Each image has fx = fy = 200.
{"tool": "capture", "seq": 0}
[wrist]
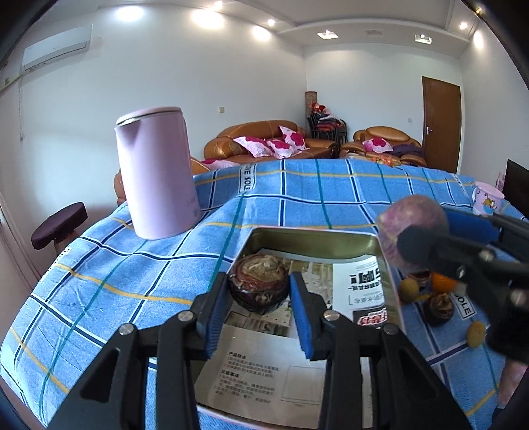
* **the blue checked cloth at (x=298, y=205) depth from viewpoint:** 0.37 m
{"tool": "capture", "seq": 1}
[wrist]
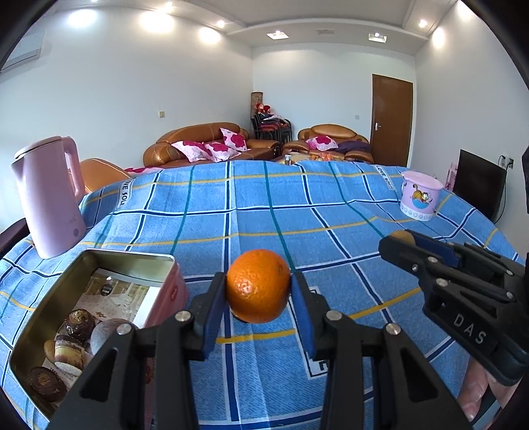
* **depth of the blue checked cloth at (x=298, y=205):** 0.37 m
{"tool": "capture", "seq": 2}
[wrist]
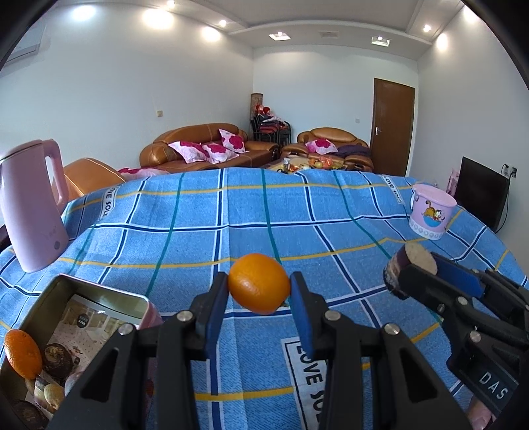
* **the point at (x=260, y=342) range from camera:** 0.15 m
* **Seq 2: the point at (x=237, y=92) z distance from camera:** 3.39 m
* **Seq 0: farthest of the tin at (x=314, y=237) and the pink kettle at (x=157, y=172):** The pink kettle
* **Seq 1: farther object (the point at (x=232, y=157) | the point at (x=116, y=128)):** The point at (x=232, y=157)
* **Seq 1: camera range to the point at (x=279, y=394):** 0.11 m
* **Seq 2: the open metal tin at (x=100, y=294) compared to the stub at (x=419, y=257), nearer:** The stub
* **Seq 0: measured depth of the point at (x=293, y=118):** 3.60 m
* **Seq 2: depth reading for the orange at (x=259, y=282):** 0.11 m
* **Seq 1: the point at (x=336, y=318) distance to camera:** 0.07 m
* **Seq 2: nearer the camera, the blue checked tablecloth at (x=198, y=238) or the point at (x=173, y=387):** The point at (x=173, y=387)
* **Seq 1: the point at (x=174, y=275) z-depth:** 0.17 m
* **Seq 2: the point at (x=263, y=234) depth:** 0.30 m
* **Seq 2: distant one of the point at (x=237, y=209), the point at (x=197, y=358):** The point at (x=237, y=209)
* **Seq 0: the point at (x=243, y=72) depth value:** 2.43 m
